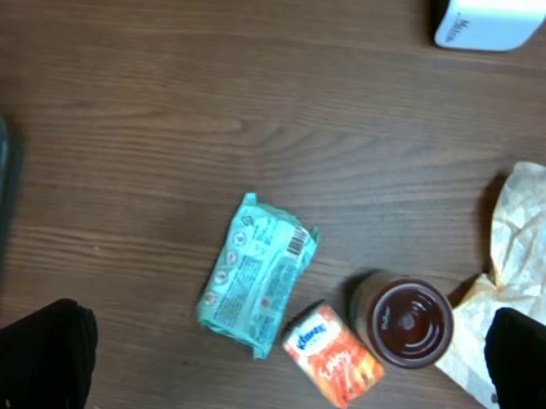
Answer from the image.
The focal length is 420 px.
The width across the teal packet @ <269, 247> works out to 6.7 cm.
